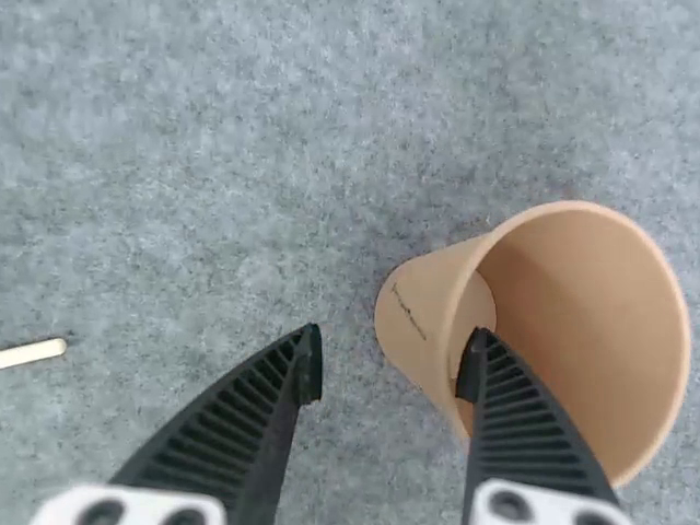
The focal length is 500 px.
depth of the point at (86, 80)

18.2cm

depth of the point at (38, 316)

17.6cm

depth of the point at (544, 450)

8.9cm

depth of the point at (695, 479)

23.8cm

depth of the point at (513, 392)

10.4cm

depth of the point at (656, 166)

23.5cm

